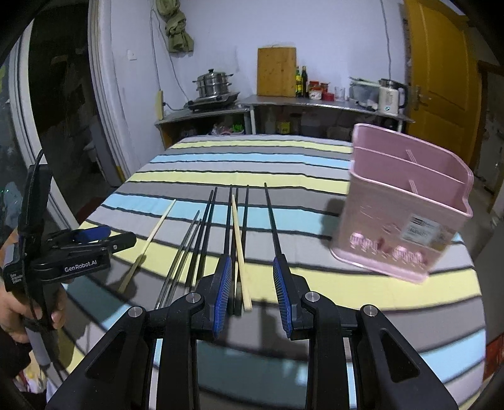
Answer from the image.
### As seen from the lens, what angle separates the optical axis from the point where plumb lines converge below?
about 52°

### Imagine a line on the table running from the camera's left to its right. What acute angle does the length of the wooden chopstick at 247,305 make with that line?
about 81°

